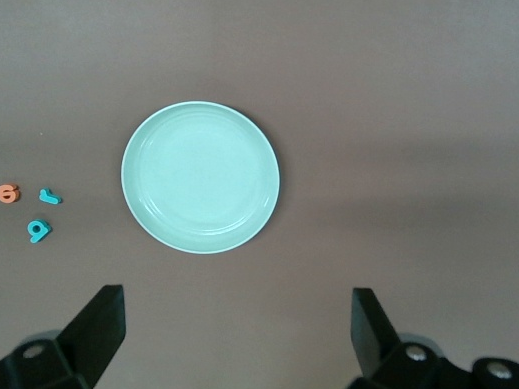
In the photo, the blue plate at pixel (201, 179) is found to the left of the gripper.
